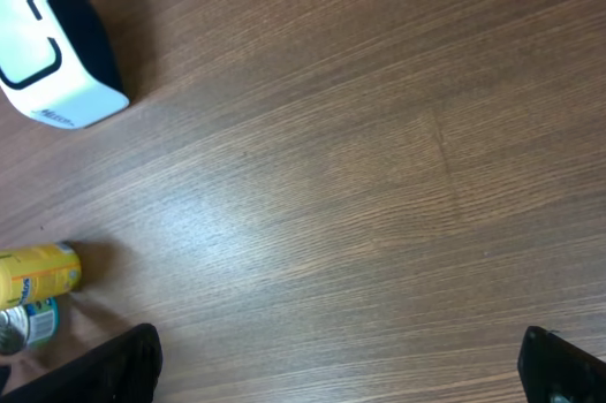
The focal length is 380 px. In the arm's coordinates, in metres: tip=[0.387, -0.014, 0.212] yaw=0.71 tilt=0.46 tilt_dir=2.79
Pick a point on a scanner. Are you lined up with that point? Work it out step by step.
Scanner: pixel (44, 63)
Spot straight below the gripper: (404, 240)
Offset right in the picture ≈ -0.307 m
Offset up in the picture ≈ 0.149 m
Picture right, in the arm's axes = (cos(yaw), sin(yaw)) = (cos(0.71), sin(0.71)) = (0.758, 0.652)
Picture up, in the arm's axes = (-sin(yaw), cos(yaw)) = (-0.652, 0.758)
Move = offset right · picture right + offset up · picture up = -0.307 · (0.758, 0.652) + 0.149 · (-0.652, 0.758) = (-0.330, -0.087) m
Target = tip + move = (0.387, -0.014) + (-0.330, -0.087) = (0.057, -0.101) m
Length of the move = √((-0.330)² + (-0.087)²) = 0.341 m
Lined up (within 0.02 m)? 0.341 ≥ 0.02, so no
